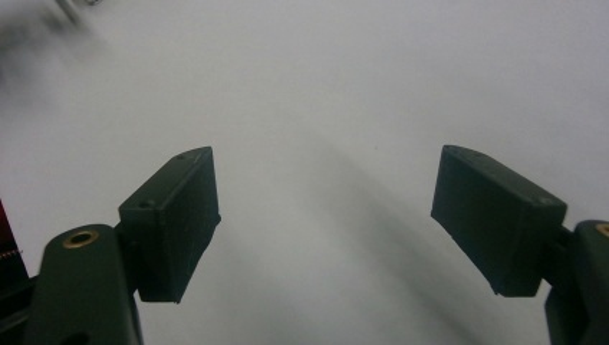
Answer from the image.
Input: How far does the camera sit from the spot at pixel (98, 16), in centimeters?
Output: 29.7cm.
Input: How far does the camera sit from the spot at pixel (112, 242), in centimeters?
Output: 6.6cm.
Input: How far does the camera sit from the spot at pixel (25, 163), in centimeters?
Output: 23.3cm.
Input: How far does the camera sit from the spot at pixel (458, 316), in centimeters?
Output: 12.0cm.
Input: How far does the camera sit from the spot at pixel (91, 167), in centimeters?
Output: 21.2cm.
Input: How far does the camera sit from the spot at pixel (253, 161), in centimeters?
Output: 17.8cm.
